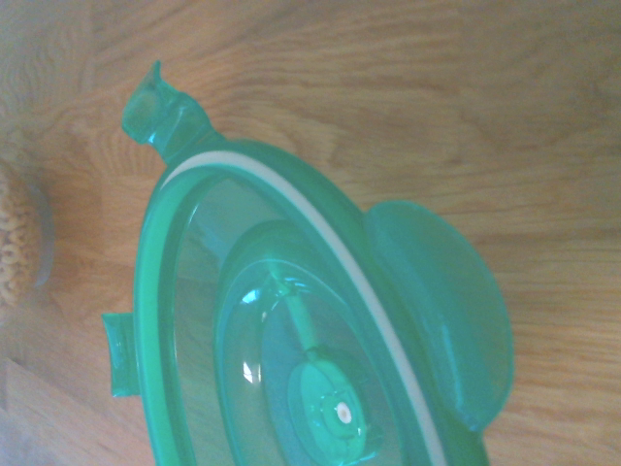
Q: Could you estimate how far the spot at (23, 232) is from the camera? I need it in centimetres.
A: It's about 37.9 cm away.
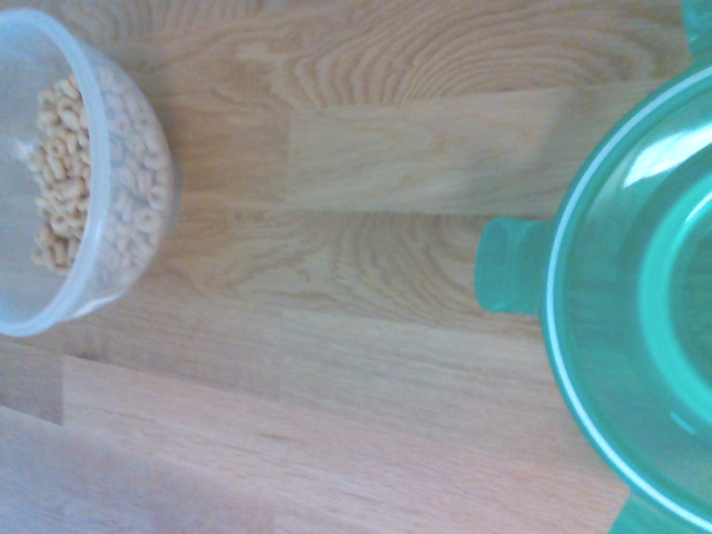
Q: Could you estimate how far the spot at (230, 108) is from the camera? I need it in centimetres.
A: It's about 37.0 cm away.
